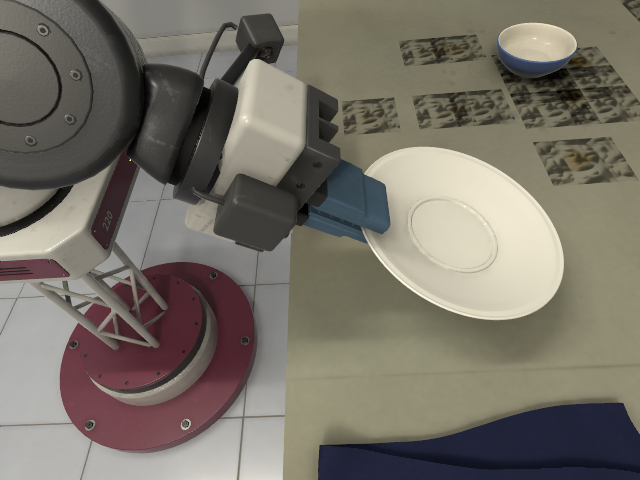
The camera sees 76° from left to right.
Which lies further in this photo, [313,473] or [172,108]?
[313,473]

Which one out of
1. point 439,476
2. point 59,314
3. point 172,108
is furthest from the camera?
point 59,314

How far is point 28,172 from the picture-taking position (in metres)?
0.171

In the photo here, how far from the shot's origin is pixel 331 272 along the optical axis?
0.342m

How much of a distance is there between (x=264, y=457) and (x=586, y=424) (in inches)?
37.02

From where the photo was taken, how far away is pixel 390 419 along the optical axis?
27.2cm

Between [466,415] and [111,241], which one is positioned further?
[111,241]

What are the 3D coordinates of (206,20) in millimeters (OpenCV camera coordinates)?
(-575, -1112, 2090)

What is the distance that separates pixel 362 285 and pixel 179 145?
18.8 cm

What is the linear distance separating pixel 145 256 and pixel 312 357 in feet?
4.225

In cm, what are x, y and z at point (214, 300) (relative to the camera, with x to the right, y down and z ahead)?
(-32.2, 18.5, 125.9)

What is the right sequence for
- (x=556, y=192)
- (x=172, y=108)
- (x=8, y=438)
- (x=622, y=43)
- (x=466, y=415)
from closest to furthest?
1. (x=172, y=108)
2. (x=466, y=415)
3. (x=556, y=192)
4. (x=622, y=43)
5. (x=8, y=438)

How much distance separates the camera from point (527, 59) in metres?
0.482

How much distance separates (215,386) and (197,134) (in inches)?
40.46

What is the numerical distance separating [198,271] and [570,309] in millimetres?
1173

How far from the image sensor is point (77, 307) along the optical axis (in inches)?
36.15

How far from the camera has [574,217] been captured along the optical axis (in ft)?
1.163

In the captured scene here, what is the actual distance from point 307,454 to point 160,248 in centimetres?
131.7

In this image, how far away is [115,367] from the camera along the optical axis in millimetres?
1037

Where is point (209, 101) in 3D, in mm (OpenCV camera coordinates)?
(-55, -69, 206)

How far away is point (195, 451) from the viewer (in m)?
1.056

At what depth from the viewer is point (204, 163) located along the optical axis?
20.2 cm

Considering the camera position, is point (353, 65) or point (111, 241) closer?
point (353, 65)
